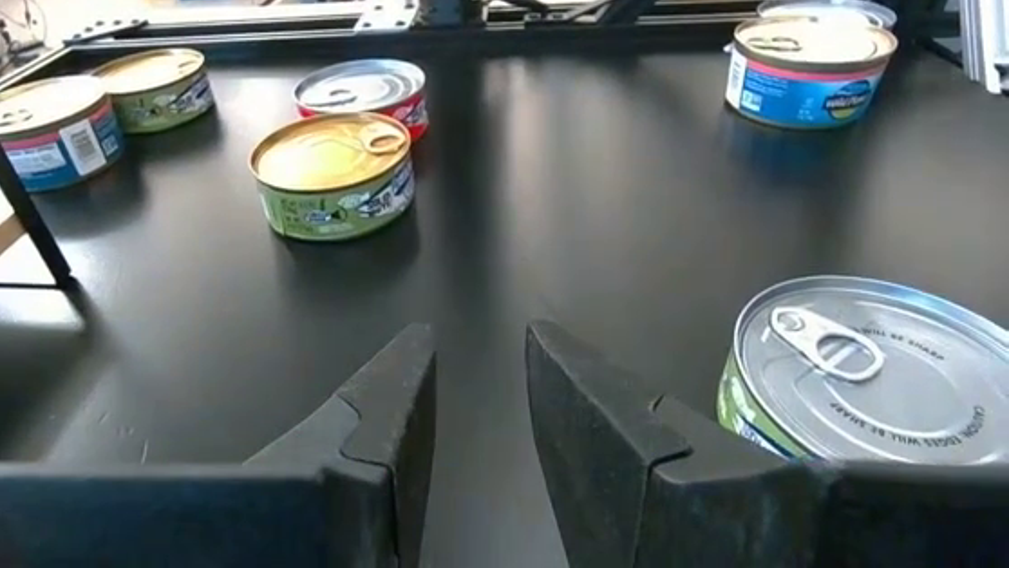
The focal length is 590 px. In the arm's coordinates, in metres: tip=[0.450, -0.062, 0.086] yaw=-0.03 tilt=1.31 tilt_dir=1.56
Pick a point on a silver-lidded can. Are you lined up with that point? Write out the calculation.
Silver-lidded can: at (856, 369)
Where the gripper would land if lowered straight down: below the image
Offset right in the image ≈ 0.110 m
Offset up in the image ≈ 0.042 m
Image right, in the arm's axes = (cos(yaw), sin(yaw)) = (cos(-0.03), sin(-0.03)) = (1.000, -0.030)
Image up, in the arm's axes = (-sin(yaw), cos(yaw)) = (0.030, 1.000)
Move = offset right * image right + offset up * image up = 0.110 * (1.000, -0.030) + 0.042 * (0.030, 1.000) = (0.111, 0.039) m
New position = tip + move = (0.450, -0.062) + (0.111, 0.039) = (0.561, -0.023) m
Distance to move = sqrt(0.111^2 + 0.039^2) = 0.118 m
Lined up (within 0.02 m)? 0.118 >= 0.02, so no
